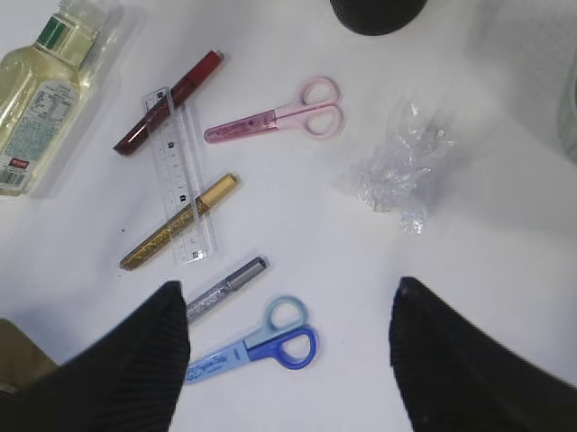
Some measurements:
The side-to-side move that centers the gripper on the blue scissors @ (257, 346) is 0.020 m to the left.
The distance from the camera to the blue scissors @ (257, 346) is 0.344 m.
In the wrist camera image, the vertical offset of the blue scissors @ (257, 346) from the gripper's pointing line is 0.173 m down.
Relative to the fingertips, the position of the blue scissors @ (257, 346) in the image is lower.
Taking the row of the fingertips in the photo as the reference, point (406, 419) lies below it.
